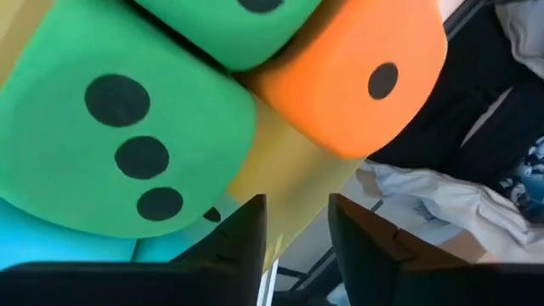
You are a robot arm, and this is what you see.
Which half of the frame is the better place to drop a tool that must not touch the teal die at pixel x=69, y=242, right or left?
right
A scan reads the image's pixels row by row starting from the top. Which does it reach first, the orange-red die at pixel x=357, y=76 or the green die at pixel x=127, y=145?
the orange-red die
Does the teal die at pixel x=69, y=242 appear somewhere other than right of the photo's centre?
yes
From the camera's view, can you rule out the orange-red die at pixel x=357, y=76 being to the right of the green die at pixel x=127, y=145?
no
